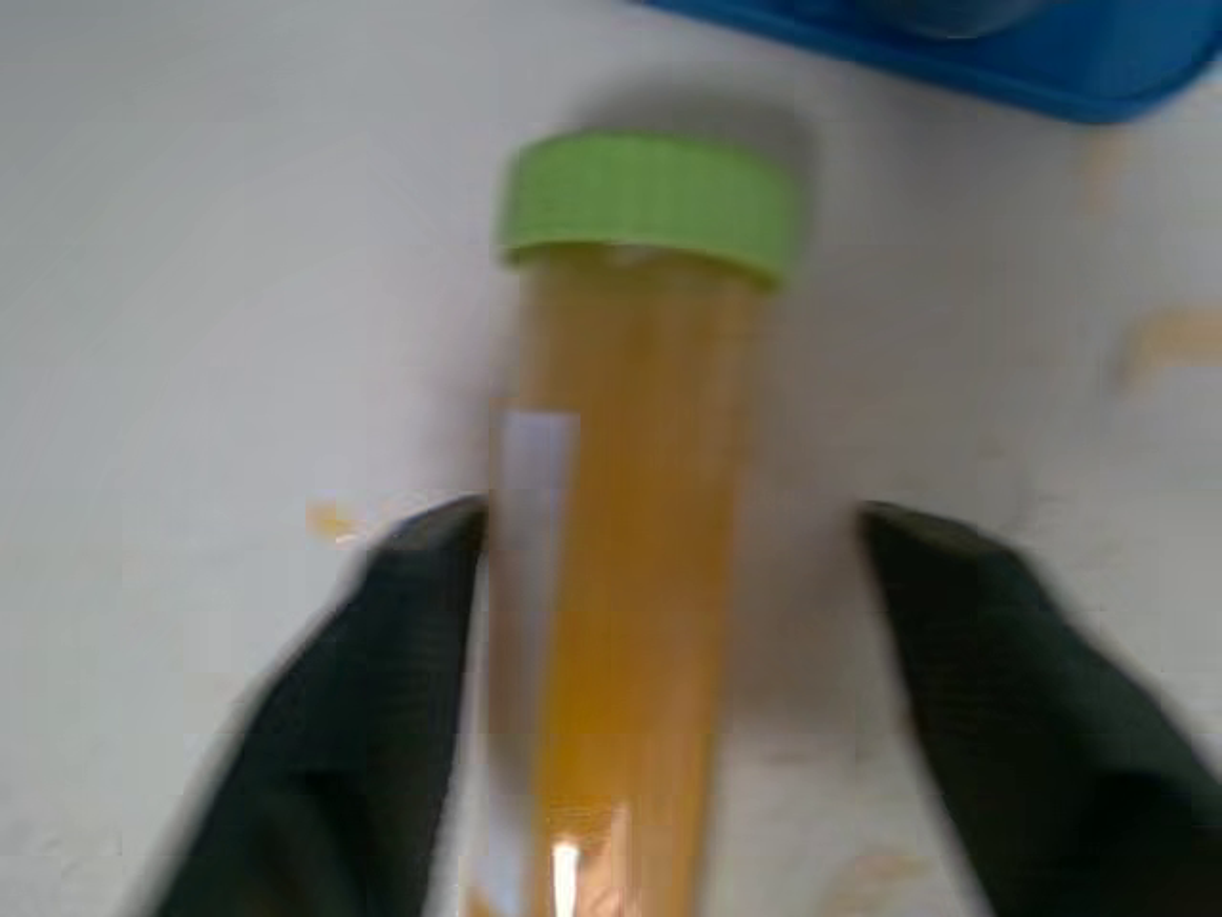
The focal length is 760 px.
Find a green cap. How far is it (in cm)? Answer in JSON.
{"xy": [621, 190], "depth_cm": 8.2}
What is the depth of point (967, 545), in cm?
8.1
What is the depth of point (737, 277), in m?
0.086
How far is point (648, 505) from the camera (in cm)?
8.5
